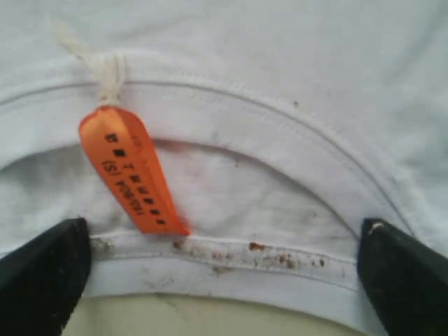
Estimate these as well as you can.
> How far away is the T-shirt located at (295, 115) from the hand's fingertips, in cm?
I estimate 4.9 centimetres.
